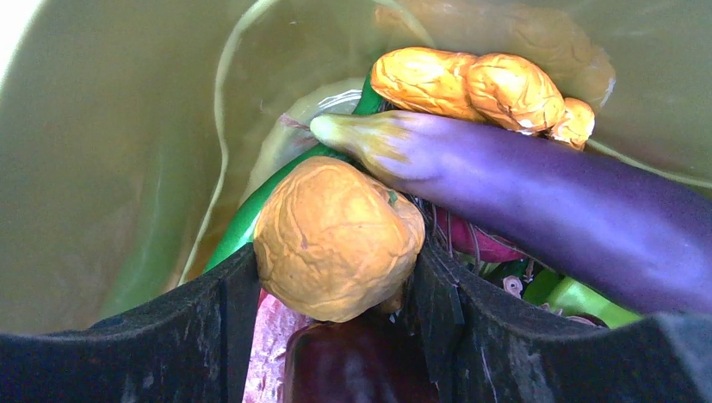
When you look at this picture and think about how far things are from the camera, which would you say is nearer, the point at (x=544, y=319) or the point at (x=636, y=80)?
Comparing the point at (x=544, y=319) and the point at (x=636, y=80), the smaller distance from the camera belongs to the point at (x=544, y=319).
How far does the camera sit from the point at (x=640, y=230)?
The point at (x=640, y=230) has a depth from the camera of 4.7 inches.
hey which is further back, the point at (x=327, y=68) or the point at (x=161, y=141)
Comparing how far the point at (x=327, y=68) and the point at (x=161, y=141) are from the camera, the farther is the point at (x=327, y=68).
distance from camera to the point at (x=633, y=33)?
The camera is separated from the point at (x=633, y=33) by 3.5 inches.
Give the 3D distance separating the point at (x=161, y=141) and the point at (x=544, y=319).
From the point at (x=161, y=141) to the point at (x=544, y=319) it is 4.3 inches.
